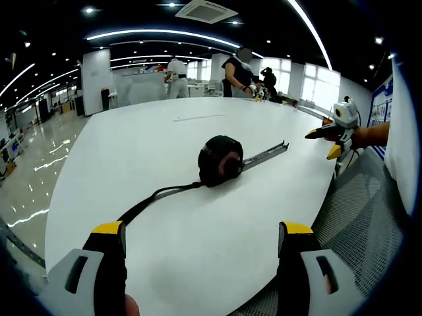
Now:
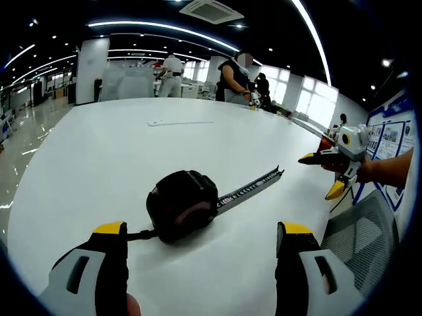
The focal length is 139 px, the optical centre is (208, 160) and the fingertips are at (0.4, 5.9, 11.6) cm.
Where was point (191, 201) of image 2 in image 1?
[229, 150]
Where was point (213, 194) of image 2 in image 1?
[240, 149]
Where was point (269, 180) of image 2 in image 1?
[277, 150]
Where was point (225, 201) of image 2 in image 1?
[247, 163]
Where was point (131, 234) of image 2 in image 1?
[184, 186]
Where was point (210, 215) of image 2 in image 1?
[239, 166]
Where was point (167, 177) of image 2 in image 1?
[210, 139]
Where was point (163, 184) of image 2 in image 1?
[209, 143]
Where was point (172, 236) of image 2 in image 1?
[215, 180]
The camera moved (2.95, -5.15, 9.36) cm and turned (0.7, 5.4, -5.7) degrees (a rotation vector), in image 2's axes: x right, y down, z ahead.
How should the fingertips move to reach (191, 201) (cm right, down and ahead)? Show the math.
Same point in image 1: (229, 150)
Lens distortion: small
Without the rotation = (229, 150) rotated by (-0.7, -5.4, 5.7) degrees = (217, 153)
Disparity in y = 153 - 201 = -48 px
Pixels from centre = 153 - 160 = -7 px
Depth = (focal length * move down - pixels from centre * move ahead) / disparity = (139 * (-5.15) - (-7) * 9.36) / (-48) = (-715.85 - (-65.52)) / (-48) = -650.33 / (-48) = 13.5 cm
Right of the camera: about -1.7 cm
Down from the camera: about 4.2 cm
From the fingertips = (right, down, depth) - fingertips = (-1.7, 4.2, 13.5) - (0.4, 5.9, 11.6) = (-2.1, -1.7, 1.9) cm
Is that point where the fingertips would close? no
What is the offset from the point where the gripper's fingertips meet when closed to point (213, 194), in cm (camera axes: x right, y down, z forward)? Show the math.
Same point in image 1: (240, 149)
Lens distortion: small
Without the rotation = (240, 149) rotated by (-0.7, -5.4, 5.7) degrees = (227, 153)
Disparity in y = 153 - 194 = -41 px
Pixels from centre = 153 - 160 = -7 px
Depth = (focal length * move down - pixels from centre * move ahead) / disparity = (139 * (-5.15) - (-7) * 9.36) / (-41) = (-715.85 - (-65.52)) / (-41) = -650.33 / (-41) = 15.9 cm
Right of the camera = (x - centre x) * depth / focal length = (213 - 208) * 15.9 / 139 = 0.6 cm
Down from the camera = (y - centre y) * depth / focal length = (194 - 160) * 15.9 / 139 = 3.9 cm
From the fingertips = (right, down, depth) - fingertips = (0.6, 3.9, 15.9) - (0.4, 5.9, 11.6) = (0.2, -2.0, 4.3) cm
Is that point where the fingertips would close? no
